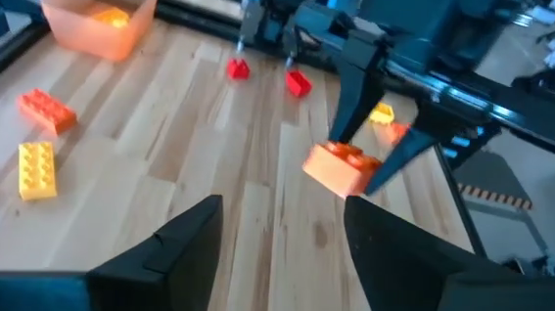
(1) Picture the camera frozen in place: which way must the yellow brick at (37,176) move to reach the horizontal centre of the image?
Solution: right
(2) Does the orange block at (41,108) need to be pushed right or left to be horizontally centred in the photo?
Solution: right
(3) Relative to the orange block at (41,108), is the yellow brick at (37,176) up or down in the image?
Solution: down
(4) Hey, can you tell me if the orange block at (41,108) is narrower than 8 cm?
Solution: Yes
